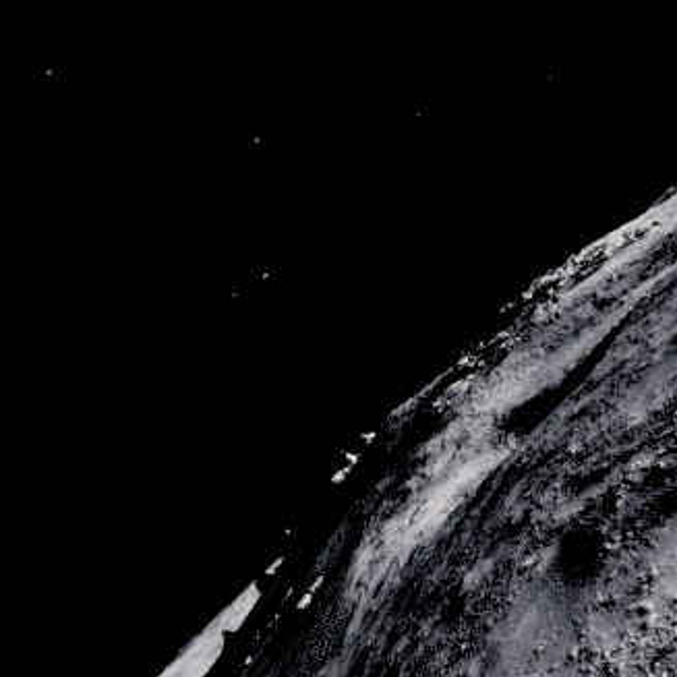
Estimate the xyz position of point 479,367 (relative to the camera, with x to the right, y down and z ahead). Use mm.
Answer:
(8478, 1757, 38683)

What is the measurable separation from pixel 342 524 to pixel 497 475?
87.4 ft

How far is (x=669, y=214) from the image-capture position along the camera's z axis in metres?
38.5

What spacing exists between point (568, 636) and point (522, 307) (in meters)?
40.1

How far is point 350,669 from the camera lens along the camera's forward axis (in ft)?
32.0

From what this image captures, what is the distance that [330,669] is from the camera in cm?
1214

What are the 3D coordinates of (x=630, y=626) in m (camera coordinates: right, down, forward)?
(1.38, 1.36, 2.82)

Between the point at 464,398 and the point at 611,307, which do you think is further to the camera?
the point at 464,398

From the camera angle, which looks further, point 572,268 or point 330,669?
point 572,268

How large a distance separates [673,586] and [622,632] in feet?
1.09

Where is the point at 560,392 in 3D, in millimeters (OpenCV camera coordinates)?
(7633, 1838, 21754)

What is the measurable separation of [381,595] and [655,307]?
8.33 m

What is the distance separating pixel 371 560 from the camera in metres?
19.5

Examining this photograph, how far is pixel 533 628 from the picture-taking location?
3.88m

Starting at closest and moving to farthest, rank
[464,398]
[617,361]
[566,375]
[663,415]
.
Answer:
[663,415]
[617,361]
[566,375]
[464,398]

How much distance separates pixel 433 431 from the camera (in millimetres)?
35484

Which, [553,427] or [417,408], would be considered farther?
[417,408]

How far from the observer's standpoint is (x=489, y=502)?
1014 centimetres

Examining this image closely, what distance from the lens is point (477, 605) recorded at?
563cm

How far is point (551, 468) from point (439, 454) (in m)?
21.6

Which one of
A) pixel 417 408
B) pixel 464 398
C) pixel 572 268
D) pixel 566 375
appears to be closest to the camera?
pixel 566 375

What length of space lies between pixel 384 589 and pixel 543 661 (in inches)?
462

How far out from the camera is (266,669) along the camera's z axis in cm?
2512
